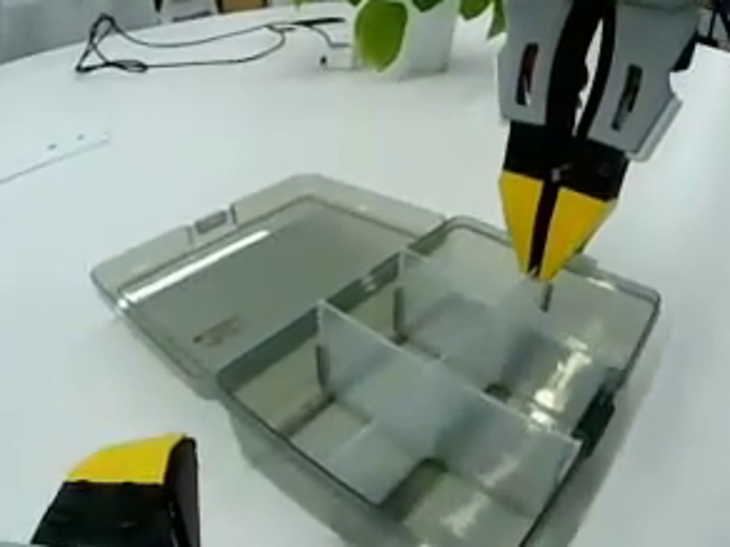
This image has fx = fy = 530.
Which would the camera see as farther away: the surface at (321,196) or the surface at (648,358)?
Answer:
the surface at (321,196)
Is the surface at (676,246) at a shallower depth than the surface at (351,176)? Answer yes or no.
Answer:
yes
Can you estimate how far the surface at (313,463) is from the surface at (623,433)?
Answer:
roughly 143 millimetres
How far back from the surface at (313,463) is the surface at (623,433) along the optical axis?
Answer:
roughly 57 millimetres
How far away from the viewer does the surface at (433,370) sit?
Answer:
roughly 177 millimetres
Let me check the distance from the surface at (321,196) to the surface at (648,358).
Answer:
roughly 218 millimetres
